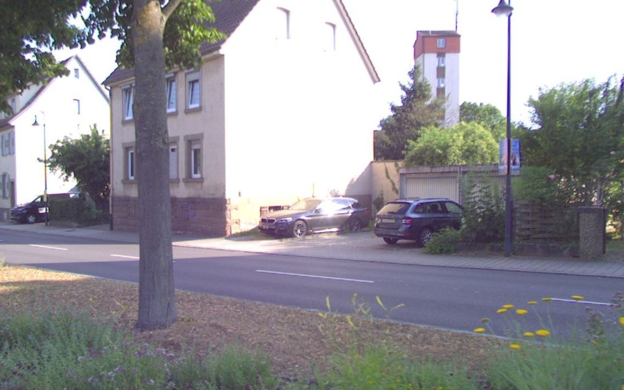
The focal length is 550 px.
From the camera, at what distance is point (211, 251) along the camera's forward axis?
18.6 meters

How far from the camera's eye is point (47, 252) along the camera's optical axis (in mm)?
17670

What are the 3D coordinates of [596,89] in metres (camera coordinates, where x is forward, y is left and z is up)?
(17.62, -8.52, 3.10)

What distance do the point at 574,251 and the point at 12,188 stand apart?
37.3 meters

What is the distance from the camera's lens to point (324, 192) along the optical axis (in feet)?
83.5

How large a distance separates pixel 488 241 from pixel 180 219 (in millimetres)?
12907

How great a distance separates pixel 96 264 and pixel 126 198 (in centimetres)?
1275

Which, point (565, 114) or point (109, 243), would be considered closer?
point (565, 114)

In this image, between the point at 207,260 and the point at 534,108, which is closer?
the point at 207,260

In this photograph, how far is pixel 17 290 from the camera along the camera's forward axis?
8698 mm

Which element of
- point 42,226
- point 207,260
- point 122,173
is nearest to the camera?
point 207,260

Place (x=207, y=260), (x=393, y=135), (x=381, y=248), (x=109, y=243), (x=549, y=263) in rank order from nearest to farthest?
1. (x=549, y=263)
2. (x=207, y=260)
3. (x=381, y=248)
4. (x=109, y=243)
5. (x=393, y=135)

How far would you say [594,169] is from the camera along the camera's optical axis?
50.8 feet

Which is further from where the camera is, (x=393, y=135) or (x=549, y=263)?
(x=393, y=135)

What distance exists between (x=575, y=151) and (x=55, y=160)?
27.3 metres

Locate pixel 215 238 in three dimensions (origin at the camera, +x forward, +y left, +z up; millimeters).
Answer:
(21349, 3836, -1677)

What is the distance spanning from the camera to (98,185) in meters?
32.3

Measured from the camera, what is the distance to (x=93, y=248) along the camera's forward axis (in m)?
19.7

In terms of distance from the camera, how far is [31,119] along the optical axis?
123 feet

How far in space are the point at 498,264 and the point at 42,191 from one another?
3432cm

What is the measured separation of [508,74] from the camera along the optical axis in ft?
46.9

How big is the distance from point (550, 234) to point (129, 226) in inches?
720

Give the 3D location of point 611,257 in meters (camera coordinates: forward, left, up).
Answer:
(13.51, -6.90, -1.42)
